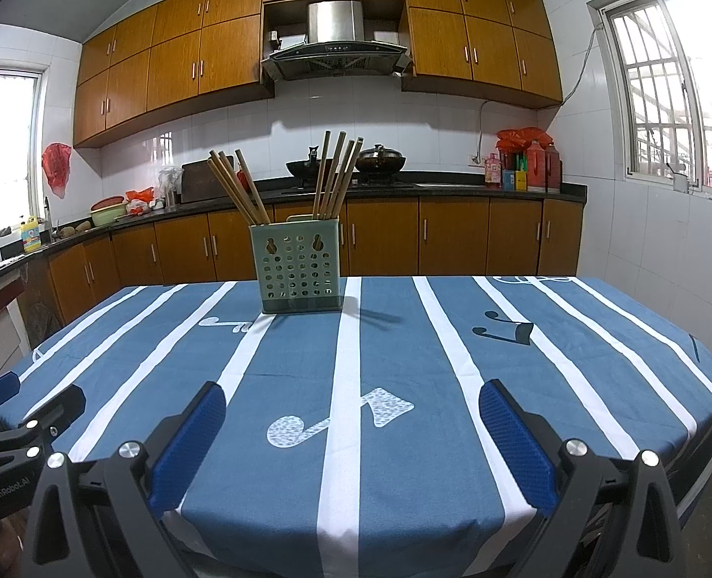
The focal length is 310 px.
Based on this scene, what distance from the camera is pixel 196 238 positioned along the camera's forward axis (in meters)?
1.53

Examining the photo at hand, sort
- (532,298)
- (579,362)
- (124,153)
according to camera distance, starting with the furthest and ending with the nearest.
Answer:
1. (124,153)
2. (532,298)
3. (579,362)

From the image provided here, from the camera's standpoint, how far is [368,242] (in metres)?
1.61

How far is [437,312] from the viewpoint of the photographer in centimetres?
46.2

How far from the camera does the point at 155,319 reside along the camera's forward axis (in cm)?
46.2

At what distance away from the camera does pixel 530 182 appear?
174.8 cm

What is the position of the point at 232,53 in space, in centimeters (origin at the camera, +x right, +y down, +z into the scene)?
(-74.2, -143.6, 134.8)

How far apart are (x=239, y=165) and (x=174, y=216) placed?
0.66m

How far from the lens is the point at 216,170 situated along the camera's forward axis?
36.4 centimetres

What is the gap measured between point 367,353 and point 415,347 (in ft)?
0.20

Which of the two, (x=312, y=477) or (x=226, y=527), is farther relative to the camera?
(x=312, y=477)

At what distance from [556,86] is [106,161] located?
3.53 metres

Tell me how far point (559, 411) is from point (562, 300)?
337mm

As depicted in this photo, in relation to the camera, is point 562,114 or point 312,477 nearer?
point 312,477

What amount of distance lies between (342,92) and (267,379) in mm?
2083

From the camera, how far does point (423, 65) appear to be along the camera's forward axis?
1.45m

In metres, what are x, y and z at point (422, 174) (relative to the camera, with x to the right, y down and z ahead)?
(0.464, -0.802, 2.026)

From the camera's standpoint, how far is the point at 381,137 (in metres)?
1.93

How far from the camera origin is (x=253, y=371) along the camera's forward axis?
32.9 cm

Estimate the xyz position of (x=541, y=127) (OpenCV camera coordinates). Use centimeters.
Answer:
(145.5, -128.4, 186.4)

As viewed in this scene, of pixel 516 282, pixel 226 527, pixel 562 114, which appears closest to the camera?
pixel 226 527

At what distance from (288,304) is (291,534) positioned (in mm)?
357

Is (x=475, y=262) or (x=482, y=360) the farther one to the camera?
(x=475, y=262)
